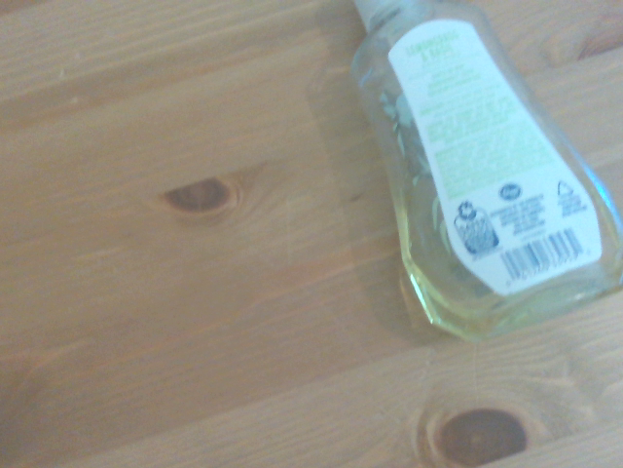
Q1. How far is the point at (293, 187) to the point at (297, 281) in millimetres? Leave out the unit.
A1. 38

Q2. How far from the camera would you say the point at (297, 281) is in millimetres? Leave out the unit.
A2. 227

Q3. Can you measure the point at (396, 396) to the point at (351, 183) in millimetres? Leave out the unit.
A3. 84

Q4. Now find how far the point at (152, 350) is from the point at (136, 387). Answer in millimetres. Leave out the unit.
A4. 14

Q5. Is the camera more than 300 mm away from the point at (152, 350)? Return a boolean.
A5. False

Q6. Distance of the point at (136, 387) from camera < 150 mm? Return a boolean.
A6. False

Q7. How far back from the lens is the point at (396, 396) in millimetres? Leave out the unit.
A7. 218

